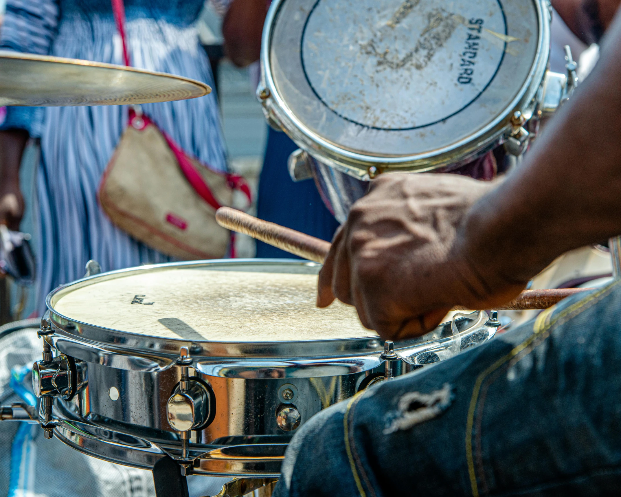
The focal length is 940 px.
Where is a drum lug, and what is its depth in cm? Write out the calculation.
Location: (54, 378)
Edge pixels: (48, 317), (49, 438)
Apparent span = √((49 - 48)² + (438 - 317)²) = 121 px
Actual span ≈ 10.2 cm
Distance = focal length × actual span / apparent span = 940 × 10.2 / 121 = 79.2 cm
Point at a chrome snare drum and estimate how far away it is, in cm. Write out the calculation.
Location: (211, 364)
Edge pixels: (33, 375), (495, 330)
Apparent span = √((495 - 33)² + (375 - 330)²) = 464 px
Actual span ≈ 37.6 cm
Distance = focal length × actual span / apparent span = 940 × 37.6 / 464 = 76.2 cm
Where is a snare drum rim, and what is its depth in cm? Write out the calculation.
Location: (210, 349)
Edge pixels: (51, 318), (449, 333)
Apparent span = √((449 - 51)² + (333 - 318)²) = 398 px
Actual span ≈ 31.4 cm
Distance = focal length × actual span / apparent span = 940 × 31.4 / 398 = 74.2 cm
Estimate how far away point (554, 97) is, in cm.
100.8
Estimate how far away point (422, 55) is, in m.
1.022
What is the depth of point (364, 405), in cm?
60.4
